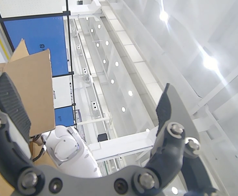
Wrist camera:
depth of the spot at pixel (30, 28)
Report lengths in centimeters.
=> about 221.5 centimeters
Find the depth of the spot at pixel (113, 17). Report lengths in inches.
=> about 250.8 inches
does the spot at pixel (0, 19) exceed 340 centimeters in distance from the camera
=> no
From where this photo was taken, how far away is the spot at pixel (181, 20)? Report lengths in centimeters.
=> about 422.2 centimeters
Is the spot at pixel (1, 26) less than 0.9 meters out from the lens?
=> no
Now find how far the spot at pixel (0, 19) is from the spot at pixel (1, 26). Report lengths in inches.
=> about 4.9 inches
